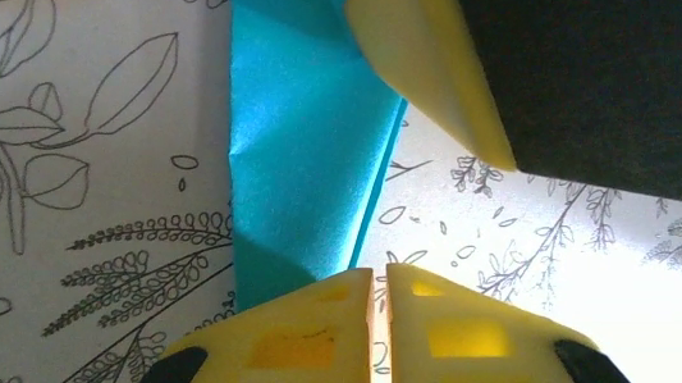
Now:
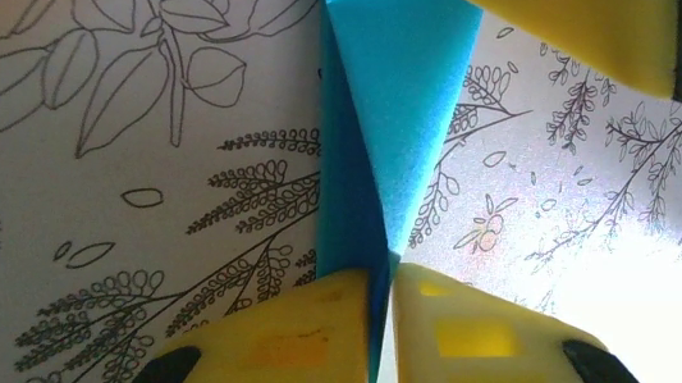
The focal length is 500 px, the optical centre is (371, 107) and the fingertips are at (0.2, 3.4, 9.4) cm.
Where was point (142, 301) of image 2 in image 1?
out of view
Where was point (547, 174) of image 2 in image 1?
[459, 222]
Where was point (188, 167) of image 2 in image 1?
[36, 272]
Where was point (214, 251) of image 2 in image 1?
[76, 349]
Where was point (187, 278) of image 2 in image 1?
[49, 380]
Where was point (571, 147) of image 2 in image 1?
[485, 191]
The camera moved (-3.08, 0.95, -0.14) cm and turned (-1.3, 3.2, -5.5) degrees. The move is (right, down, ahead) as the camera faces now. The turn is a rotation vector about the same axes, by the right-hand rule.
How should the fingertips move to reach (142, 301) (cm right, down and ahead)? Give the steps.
Match in image 1: out of view, so can't triangulate
Estimated depth: about 7.5 cm
Right of the camera = (x - centre x) * depth / focal length = (142 - 371) * 7.5 / 500 = -3.4 cm
Down from the camera = (y - centre y) * depth / focal length = (301 - 107) * 7.5 / 500 = 2.9 cm
From the fingertips = (right, down, depth) - fingertips = (-3.4, 2.9, 7.5) - (0.2, 3.4, 9.4) = (-3.6, -0.5, -1.9) cm
Between the fingers? maybe
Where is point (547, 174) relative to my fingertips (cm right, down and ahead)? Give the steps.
Match in image 1: (459, 222)
Lens distortion: small
With the camera's turn undone = (459, 222) rotated by (1.3, -3.2, 5.5) degrees = (419, 216)
Shift in x = 419 - 547 = -128 px
Pixels from centre = 419 - 371 = 48 px
Depth = (focal length * move right - pixels from centre * move ahead) / shift = (500 * (-3.08) - 48 * (-0.14)) / (-128) = (-1540 - (-6.72)) / (-128) = -1533.28 / (-128) = 12.0 cm
Right of the camera = (x - centre x) * depth / focal length = (547 - 371) * 12.0 / 500 = 4.2 cm
Down from the camera = (y - centre y) * depth / focal length = (174 - 107) * 12.0 / 500 = 1.6 cm
From the fingertips = (right, down, depth) - fingertips = (4.2, 1.6, 12.0) - (0.2, 3.4, 9.4) = (4.0, -1.8, 2.6) cm
Between the fingers? no
